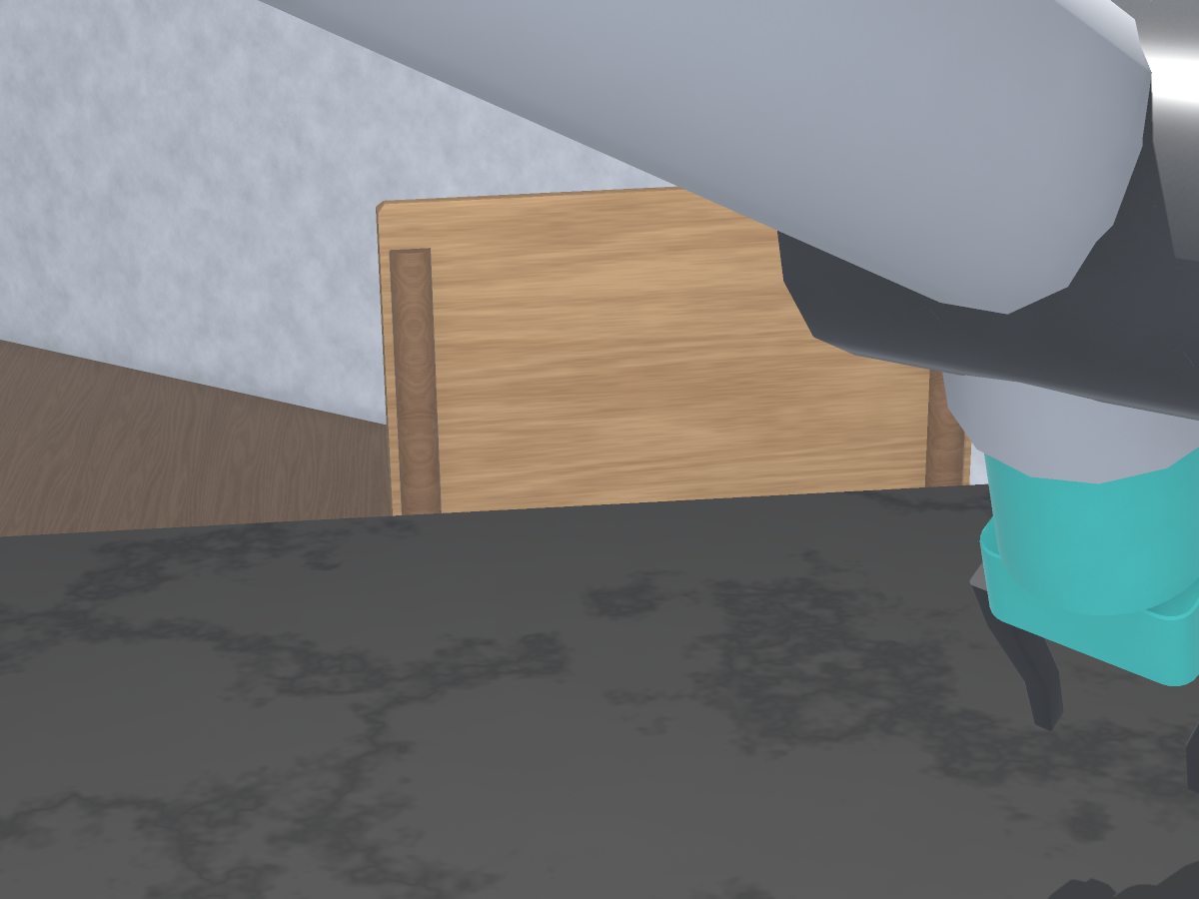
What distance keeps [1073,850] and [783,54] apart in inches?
20.37

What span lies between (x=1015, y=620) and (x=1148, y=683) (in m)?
0.322

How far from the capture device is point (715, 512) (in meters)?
1.162

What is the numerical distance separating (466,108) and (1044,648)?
273.8 cm

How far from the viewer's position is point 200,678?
37.78 inches

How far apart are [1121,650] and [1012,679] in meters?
0.328

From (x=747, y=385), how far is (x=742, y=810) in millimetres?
619

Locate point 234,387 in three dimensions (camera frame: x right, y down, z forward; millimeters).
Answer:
(-695, -119, 3842)

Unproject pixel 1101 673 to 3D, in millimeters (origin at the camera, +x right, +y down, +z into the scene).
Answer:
(237, 106, 952)

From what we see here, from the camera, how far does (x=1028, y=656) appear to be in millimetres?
691

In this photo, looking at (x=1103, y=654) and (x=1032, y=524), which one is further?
(x=1103, y=654)

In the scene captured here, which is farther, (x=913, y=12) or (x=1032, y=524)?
(x=1032, y=524)

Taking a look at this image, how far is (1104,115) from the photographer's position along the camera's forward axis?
0.442m

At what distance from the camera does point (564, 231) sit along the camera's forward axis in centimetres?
136.1

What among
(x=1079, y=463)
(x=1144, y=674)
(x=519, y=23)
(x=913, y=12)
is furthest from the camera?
(x=1144, y=674)

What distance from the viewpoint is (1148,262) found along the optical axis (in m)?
0.460

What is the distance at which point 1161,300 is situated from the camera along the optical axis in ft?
1.518

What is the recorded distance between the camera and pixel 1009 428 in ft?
1.787

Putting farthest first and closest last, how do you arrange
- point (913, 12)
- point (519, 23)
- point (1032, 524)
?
point (1032, 524), point (913, 12), point (519, 23)

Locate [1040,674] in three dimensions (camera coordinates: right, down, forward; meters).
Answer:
(0.152, 0.078, 0.697)

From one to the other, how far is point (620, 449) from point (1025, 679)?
2.401 feet

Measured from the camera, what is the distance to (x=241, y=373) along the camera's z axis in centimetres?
382.0

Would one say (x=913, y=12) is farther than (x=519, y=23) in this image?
Yes
